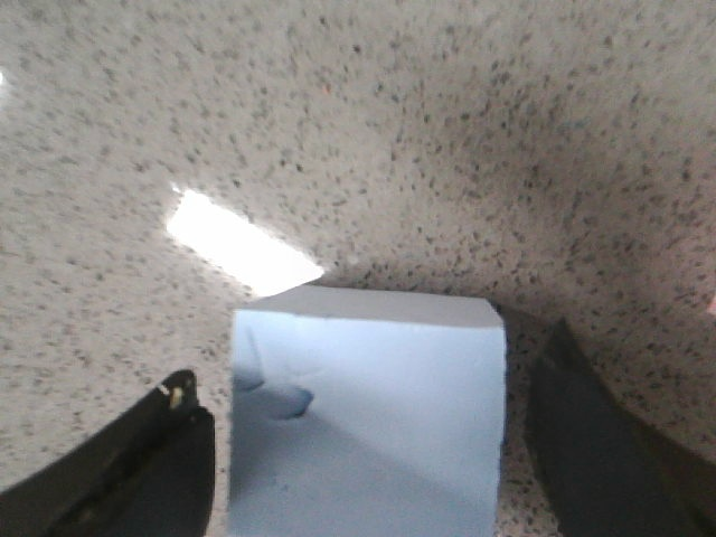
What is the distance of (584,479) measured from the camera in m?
0.090

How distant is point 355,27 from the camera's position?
17.3cm

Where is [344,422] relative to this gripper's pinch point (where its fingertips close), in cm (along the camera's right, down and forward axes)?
(-0.5, 0.5, 0.4)

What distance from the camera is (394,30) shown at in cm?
17.1

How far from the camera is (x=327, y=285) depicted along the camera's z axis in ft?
0.589

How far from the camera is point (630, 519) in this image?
76 millimetres

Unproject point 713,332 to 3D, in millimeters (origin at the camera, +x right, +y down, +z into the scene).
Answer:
(106, 23, 164)

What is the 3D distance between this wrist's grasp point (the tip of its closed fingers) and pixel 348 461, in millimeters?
14

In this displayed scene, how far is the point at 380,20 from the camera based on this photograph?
0.564 feet

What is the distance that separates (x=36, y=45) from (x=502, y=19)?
15.4cm

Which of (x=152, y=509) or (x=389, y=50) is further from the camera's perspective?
(x=389, y=50)

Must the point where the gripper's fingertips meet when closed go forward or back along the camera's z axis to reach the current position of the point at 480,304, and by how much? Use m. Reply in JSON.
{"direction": "forward", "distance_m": 0.040}

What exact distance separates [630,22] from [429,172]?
72mm

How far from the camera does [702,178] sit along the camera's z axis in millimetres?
162

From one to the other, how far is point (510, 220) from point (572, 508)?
0.303 ft

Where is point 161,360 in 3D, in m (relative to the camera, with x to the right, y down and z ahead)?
(-0.066, 0.036, 0.189)

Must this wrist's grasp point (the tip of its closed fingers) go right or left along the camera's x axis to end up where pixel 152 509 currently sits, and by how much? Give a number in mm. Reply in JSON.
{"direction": "left", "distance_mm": 36}

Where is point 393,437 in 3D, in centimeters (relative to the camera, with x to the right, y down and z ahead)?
(0.8, 3.9, 12.0)

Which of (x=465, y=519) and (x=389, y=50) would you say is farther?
(x=389, y=50)

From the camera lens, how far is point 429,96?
0.562ft

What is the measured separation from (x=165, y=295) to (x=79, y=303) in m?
0.031

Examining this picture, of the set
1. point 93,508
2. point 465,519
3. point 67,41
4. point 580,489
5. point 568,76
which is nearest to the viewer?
point 93,508

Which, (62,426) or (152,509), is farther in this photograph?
(62,426)

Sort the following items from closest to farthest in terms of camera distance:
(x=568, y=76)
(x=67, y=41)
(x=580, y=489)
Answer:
(x=580, y=489) → (x=568, y=76) → (x=67, y=41)

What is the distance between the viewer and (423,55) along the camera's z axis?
0.171 meters

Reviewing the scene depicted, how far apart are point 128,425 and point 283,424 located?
0.040 meters

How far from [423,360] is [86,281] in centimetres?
13.0
